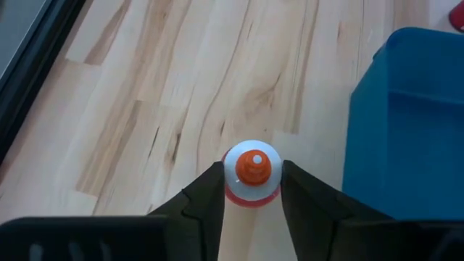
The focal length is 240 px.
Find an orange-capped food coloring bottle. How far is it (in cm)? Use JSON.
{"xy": [251, 160], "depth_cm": 10.0}
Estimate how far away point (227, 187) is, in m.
0.105
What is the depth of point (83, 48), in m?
0.237
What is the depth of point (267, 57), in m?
0.228
